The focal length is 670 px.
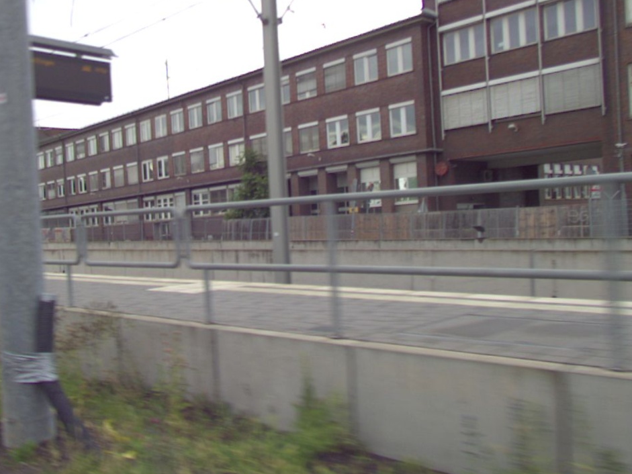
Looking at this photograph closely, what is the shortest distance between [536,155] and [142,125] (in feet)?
119

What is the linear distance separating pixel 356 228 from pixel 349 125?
835cm

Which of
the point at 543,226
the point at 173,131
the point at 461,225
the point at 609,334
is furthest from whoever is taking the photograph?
the point at 173,131

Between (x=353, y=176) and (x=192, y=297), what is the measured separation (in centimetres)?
3976

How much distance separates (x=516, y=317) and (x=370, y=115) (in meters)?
41.5

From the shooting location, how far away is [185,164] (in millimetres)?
59353

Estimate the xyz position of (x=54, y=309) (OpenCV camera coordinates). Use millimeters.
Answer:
(-2519, 689, 6178)

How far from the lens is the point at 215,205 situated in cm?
490

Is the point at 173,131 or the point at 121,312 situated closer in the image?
the point at 121,312

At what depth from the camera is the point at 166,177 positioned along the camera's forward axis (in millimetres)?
63829

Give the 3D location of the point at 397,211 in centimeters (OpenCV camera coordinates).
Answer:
(503, -159, 4457)

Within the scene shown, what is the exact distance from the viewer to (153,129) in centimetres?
6236

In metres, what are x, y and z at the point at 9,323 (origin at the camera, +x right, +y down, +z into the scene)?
(-3.34, 0.92, 6.88)

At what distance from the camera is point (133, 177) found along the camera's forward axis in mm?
65094

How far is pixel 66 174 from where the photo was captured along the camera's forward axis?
74.8 metres

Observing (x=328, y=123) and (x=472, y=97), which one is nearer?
(x=472, y=97)

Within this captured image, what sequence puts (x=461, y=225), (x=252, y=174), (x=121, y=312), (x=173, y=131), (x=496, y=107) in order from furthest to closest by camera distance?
(x=173, y=131) → (x=252, y=174) → (x=496, y=107) → (x=461, y=225) → (x=121, y=312)

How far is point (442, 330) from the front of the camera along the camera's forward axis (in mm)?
4488

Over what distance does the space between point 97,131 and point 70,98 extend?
64625mm

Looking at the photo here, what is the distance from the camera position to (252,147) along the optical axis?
53271 millimetres

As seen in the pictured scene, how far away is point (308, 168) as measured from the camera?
49283mm

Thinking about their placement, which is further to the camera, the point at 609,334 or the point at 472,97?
the point at 472,97

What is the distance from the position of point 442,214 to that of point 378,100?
1021cm
